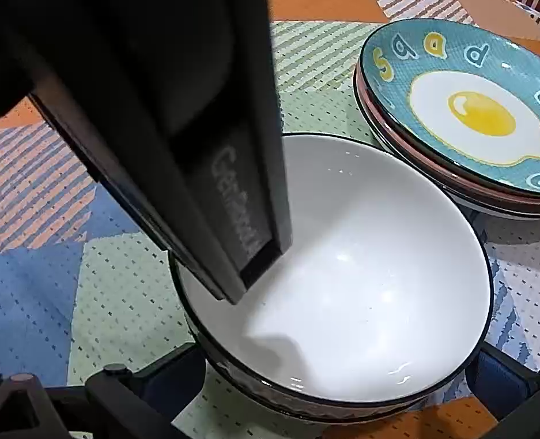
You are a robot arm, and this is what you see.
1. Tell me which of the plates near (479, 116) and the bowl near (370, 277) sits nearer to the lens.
the bowl
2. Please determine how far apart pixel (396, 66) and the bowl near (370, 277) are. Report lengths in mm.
around 214 millimetres
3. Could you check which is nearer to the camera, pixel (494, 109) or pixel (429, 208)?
pixel (429, 208)
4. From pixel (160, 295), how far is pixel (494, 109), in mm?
around 269 millimetres
